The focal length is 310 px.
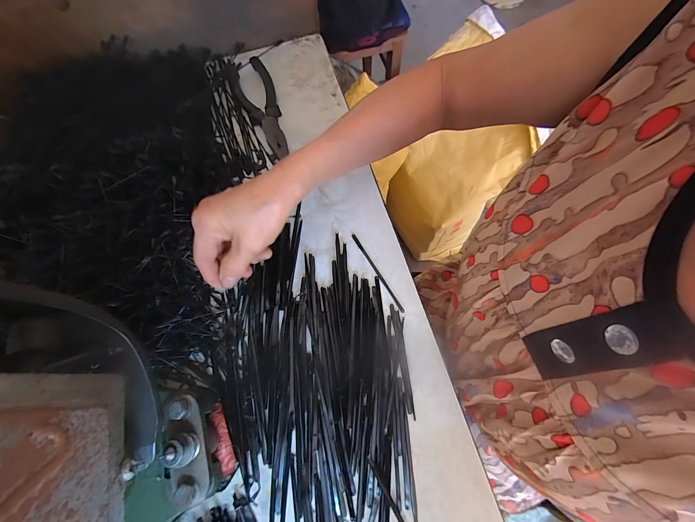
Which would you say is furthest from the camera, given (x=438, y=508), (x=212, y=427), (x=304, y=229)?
(x=304, y=229)

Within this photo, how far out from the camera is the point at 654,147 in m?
0.153

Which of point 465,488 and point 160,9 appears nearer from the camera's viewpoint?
point 465,488

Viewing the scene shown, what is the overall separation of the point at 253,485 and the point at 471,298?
248 mm

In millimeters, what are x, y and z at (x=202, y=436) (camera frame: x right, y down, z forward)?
(-120, 144, 256)

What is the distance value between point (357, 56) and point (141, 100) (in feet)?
2.289

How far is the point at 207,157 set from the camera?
36.3 cm

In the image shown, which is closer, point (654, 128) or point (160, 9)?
point (654, 128)

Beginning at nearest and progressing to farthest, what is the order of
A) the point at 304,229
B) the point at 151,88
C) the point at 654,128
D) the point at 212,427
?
the point at 654,128, the point at 212,427, the point at 304,229, the point at 151,88

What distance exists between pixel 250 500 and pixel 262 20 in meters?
0.567

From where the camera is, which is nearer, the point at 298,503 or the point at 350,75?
the point at 298,503

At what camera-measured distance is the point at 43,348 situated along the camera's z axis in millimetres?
152

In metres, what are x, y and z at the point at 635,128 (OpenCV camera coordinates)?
(0.154, -0.071, 0.167)

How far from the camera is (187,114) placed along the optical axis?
14.76 inches

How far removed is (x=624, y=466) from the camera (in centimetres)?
16.6

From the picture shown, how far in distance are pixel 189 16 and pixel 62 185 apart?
0.892ft

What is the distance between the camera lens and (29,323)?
0.151 metres

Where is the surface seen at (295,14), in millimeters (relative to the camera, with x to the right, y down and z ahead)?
(-74, -351, 444)

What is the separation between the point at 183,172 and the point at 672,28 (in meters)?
0.386

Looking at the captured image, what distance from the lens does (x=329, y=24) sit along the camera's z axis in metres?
0.786

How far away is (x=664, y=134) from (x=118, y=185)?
1.429 feet

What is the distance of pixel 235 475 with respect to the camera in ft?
0.898

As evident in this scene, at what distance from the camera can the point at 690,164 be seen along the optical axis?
139 millimetres
